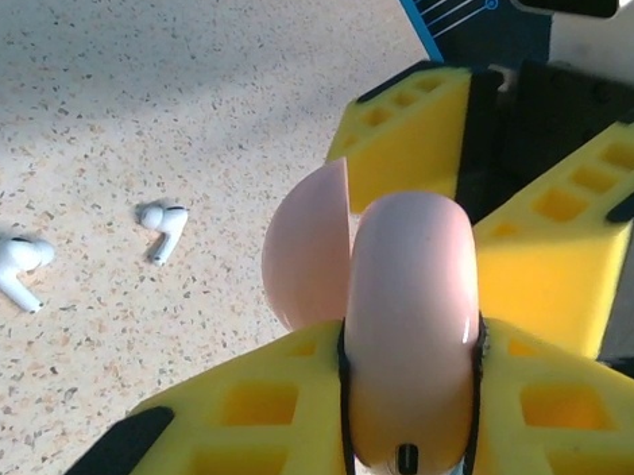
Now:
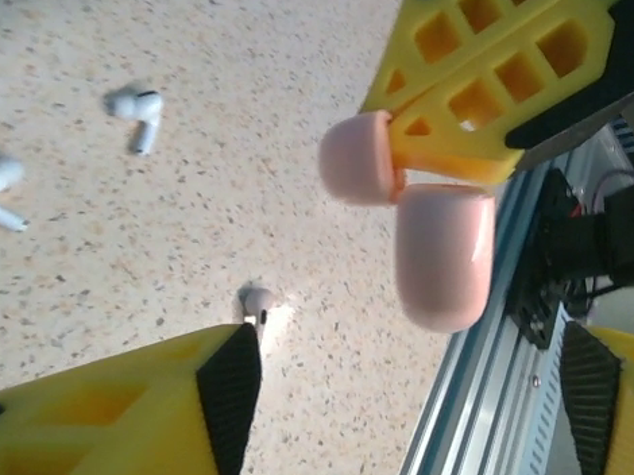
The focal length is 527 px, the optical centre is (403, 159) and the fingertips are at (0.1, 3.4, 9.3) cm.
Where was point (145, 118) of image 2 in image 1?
[168, 229]
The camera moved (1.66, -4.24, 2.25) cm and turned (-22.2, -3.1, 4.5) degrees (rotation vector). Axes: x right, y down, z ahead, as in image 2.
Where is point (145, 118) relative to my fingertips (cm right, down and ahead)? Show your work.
Same point in image 1: (168, 229)
Lens distortion: small
With the camera's turn undone = (168, 229) rotated by (22.2, 3.1, -4.5) degrees = (196, 40)
Parallax in y = 40 - 118 = -78 px
Pixels from centre = 40 - 159 = -119 px
Depth = (focal length * move down - pixels from centre * move ahead) / parallax = (527 * (-4.24) - (-119) * 2.25) / (-78) = (-2234.48 - (-267.75)) / (-78) = -1966.73 / (-78) = 25.2 cm
Right of the camera = (x - centre x) * depth / focal length = (145 - 403) * 25.2 / 527 = -12.3 cm
Down from the camera = (y - centre y) * depth / focal length = (118 - 159) * 25.2 / 527 = -2.0 cm
From the fingertips = (right, down, depth) - fingertips = (-12.3, -2.0, 25.2) - (0.1, 3.4, 9.3) = (-12.4, -5.4, 15.9) cm
Would the fingertips close on that exact spot? no
